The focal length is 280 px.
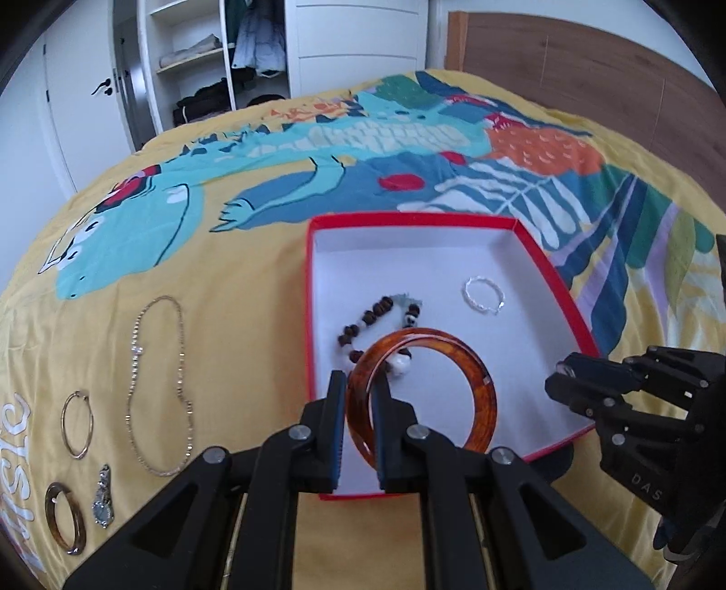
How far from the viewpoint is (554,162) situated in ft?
1.171

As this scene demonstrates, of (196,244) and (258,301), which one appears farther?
(196,244)

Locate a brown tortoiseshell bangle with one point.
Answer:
(66, 520)

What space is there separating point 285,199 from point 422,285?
0.671 feet

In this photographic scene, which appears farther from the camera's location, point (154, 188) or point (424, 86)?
point (424, 86)

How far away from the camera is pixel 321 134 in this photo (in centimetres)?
47.7

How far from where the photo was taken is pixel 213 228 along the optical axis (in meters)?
0.288

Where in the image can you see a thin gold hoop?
(77, 425)

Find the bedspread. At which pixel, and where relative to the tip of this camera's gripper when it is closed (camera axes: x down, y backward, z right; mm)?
(254, 282), offset (-56, -101, -91)

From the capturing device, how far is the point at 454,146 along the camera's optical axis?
1.451 feet

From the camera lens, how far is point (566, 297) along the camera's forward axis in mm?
182

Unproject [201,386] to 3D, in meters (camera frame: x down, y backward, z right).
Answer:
(0.059, -0.175, -0.115)

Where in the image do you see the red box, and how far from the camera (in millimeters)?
[548, 270], 203 millimeters

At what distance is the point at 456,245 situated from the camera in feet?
0.831

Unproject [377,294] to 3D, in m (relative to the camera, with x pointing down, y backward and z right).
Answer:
(-0.009, -0.219, 0.014)

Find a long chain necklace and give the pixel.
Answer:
[159,386]

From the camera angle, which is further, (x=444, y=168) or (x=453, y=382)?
(x=444, y=168)

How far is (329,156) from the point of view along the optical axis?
396mm

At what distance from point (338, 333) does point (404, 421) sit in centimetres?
11.9

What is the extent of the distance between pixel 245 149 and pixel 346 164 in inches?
9.54

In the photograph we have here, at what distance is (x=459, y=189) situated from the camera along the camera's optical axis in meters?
0.302

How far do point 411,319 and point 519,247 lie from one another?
0.140m
